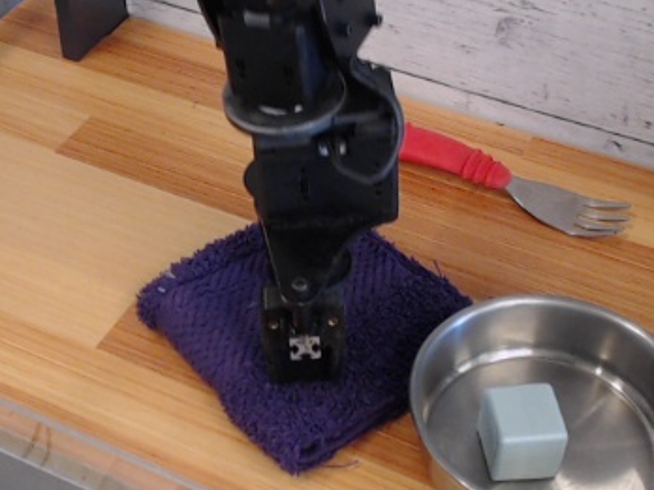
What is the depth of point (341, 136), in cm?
35.9
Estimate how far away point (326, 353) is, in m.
0.40
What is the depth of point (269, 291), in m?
0.38
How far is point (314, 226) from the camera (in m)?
0.38
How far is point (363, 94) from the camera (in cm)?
36.0
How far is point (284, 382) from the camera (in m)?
0.41
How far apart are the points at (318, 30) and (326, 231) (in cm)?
7.0
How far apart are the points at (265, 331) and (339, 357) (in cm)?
3.0
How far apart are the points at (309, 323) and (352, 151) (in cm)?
5.7
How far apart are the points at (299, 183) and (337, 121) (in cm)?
2.7
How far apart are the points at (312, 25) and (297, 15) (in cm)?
0.8
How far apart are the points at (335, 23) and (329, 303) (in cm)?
9.4
